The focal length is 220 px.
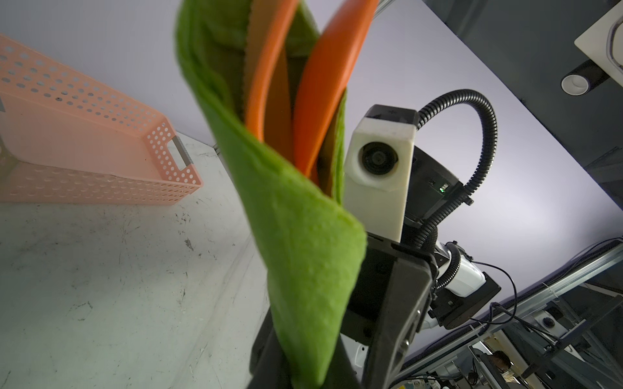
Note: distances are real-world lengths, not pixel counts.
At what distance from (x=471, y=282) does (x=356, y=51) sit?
1.369 feet

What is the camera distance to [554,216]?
2.145 feet

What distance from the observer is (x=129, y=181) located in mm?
347

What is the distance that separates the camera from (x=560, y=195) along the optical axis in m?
0.651

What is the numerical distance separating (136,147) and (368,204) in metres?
0.572

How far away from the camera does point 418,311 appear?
0.384 ft

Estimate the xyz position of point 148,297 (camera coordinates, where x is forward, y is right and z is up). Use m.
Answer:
(0.341, -0.245, -0.153)

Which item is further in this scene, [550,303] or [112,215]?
[550,303]

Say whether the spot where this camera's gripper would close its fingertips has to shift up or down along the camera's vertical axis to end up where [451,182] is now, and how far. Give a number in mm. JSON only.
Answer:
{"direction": "up", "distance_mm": 59}

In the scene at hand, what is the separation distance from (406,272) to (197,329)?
39.6 centimetres

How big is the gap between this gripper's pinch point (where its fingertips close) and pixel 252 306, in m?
0.506

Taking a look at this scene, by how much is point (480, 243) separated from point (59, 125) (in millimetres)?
1072

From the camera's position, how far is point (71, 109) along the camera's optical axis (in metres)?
0.400

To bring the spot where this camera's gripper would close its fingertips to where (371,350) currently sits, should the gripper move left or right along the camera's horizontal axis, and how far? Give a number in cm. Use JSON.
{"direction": "right", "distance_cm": 3.0}

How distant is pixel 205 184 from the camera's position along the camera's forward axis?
67.7 cm

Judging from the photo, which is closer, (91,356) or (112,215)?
(91,356)

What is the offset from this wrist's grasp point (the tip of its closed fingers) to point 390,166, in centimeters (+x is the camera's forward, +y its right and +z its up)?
(2.9, 4.8, 6.4)

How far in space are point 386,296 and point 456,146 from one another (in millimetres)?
807

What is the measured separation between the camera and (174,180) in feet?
1.672

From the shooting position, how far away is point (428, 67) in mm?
760

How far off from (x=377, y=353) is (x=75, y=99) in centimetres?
58.1

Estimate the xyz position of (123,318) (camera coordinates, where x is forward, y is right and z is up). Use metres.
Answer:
(0.298, -0.247, -0.160)

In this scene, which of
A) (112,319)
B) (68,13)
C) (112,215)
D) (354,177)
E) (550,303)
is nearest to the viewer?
(354,177)

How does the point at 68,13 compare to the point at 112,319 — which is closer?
the point at 112,319

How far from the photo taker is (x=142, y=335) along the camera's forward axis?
0.305 meters

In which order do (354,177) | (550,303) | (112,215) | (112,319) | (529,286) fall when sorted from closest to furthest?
1. (354,177)
2. (112,319)
3. (112,215)
4. (550,303)
5. (529,286)

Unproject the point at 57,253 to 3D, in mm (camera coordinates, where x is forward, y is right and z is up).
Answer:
(277, -314, -73)
